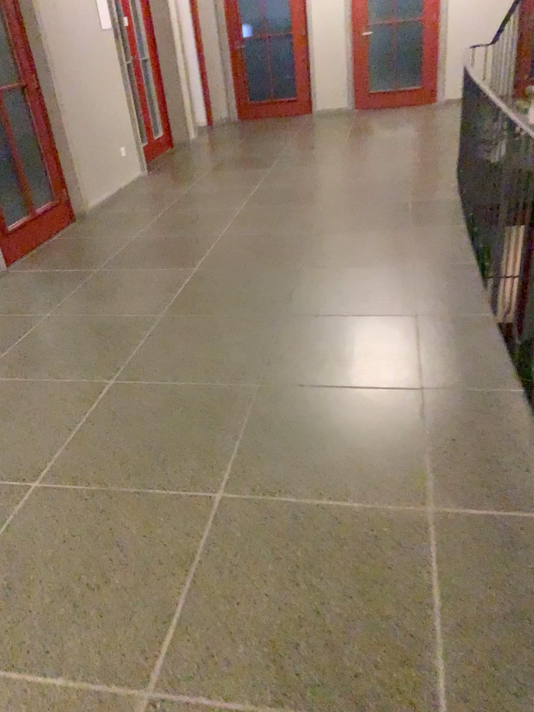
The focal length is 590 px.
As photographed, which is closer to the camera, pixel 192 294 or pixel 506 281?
pixel 506 281

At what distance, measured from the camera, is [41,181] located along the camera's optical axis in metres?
4.51

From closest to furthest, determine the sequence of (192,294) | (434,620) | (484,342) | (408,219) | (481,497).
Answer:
(434,620), (481,497), (484,342), (192,294), (408,219)

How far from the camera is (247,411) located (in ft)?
7.88

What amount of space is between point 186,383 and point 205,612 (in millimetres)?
1186

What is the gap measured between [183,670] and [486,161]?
2602 millimetres

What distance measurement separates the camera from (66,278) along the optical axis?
3.95 meters

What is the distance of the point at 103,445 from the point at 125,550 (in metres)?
0.58

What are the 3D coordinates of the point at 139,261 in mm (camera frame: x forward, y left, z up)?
(4074, 872, 598)

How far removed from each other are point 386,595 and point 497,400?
101 cm

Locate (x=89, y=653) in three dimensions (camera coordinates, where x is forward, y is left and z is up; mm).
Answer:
(1525, 455, -787)

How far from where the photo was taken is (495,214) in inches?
116

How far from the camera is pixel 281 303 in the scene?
3250 millimetres

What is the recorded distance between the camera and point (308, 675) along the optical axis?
1414 millimetres

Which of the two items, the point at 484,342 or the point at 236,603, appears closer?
the point at 236,603

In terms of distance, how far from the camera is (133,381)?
8.85ft

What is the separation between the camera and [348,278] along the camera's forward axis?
11.3 feet

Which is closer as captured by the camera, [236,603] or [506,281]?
[236,603]

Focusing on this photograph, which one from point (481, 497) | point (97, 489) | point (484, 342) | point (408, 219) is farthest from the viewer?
point (408, 219)

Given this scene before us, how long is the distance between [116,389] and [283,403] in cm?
77

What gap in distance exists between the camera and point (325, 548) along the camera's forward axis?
5.74 feet

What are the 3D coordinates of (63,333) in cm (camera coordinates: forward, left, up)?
(320, 109, 8)

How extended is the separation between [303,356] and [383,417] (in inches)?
23.0
